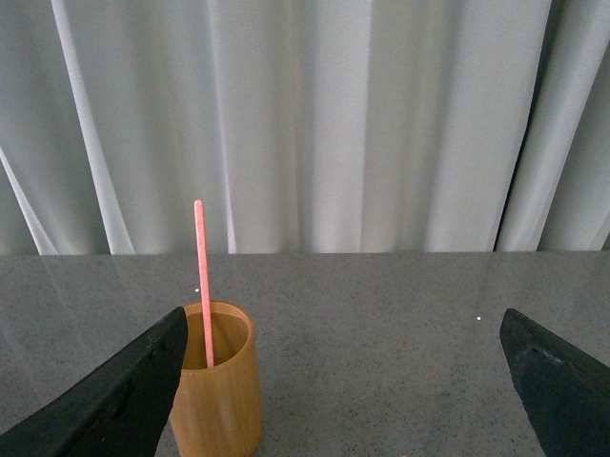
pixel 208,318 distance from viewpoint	12.7 inches
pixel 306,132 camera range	22.1 inches
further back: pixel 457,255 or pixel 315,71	pixel 457,255
